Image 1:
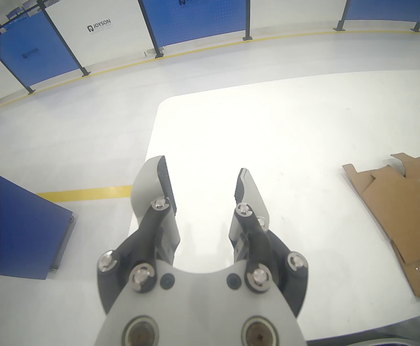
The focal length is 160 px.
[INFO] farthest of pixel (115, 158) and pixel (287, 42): pixel (287, 42)
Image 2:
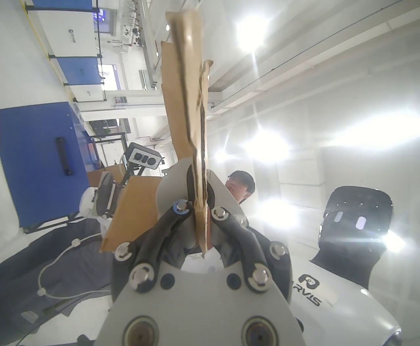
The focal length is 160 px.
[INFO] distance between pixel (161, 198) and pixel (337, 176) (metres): 5.8
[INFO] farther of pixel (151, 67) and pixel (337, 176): pixel (151, 67)
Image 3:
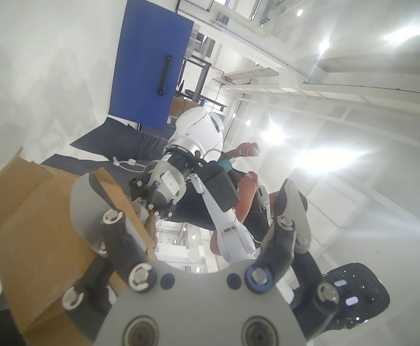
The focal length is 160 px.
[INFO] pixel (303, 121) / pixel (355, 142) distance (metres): 1.9
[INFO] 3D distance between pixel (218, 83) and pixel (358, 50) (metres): 5.6
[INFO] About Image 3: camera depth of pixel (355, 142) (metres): 4.4
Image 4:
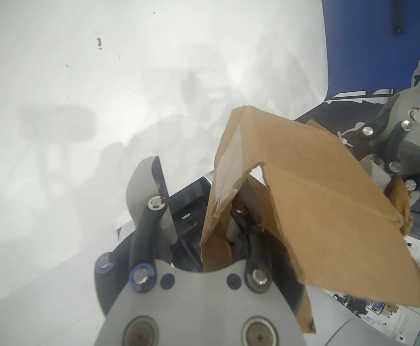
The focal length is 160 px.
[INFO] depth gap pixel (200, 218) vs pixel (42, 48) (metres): 0.6
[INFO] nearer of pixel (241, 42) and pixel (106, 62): pixel (106, 62)
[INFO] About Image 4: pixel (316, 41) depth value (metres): 0.4
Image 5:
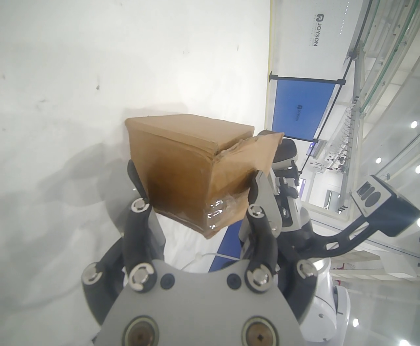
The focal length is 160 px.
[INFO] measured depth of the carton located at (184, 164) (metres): 0.1
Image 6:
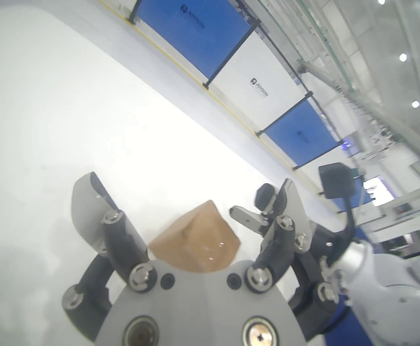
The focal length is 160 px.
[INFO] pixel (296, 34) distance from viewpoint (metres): 3.5
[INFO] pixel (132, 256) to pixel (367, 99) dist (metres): 7.0
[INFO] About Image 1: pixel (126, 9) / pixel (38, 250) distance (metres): 3.1
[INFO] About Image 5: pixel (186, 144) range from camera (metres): 0.1
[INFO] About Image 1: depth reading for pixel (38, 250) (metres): 0.8
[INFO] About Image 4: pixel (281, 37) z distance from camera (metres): 0.3
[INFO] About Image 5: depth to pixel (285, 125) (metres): 3.6
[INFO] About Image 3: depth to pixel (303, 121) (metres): 5.8
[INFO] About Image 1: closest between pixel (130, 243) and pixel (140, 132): pixel (130, 243)
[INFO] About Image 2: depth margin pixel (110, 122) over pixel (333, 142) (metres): 2.7
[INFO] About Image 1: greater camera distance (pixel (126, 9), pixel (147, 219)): pixel (126, 9)
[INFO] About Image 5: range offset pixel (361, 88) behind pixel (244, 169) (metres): 3.7
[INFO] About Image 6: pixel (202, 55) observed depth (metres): 2.5
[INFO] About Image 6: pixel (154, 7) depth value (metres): 2.1
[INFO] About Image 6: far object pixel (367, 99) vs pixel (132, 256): pixel (367, 99)
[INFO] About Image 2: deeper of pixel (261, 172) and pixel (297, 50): pixel (261, 172)
